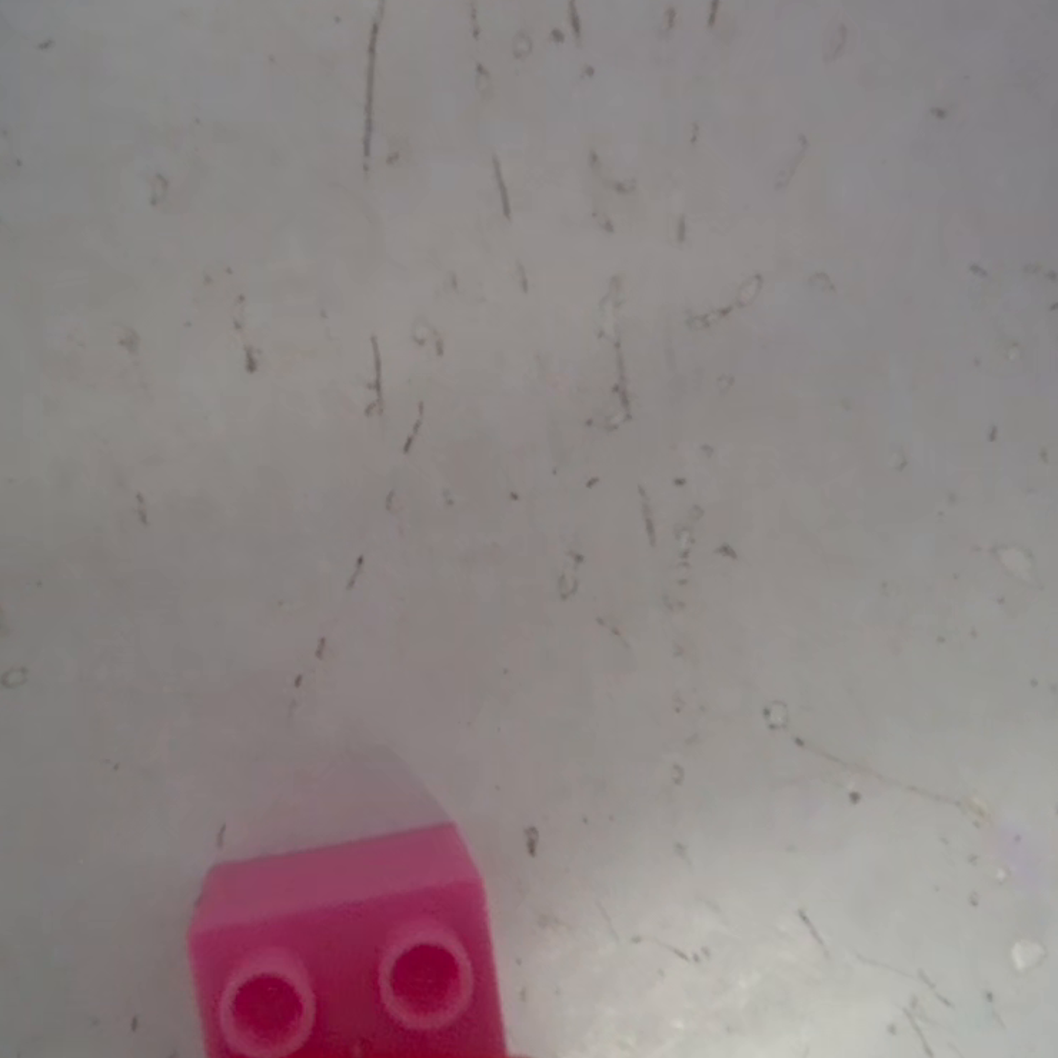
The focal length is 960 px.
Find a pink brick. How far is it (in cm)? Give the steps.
Location: (338, 938)
Edge pixels: (193, 977), (491, 938)
Size in pixels = sqrt((491 - 193)^2 + (977 - 938)^2) = 301 px
Real size: about 3.1 cm
Depth = focal length * real size / size in pixels = 960 * 3.1 / 301 = 9.9 cm
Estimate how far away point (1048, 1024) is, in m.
0.125
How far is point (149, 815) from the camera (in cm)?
11.7
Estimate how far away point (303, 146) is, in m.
0.114
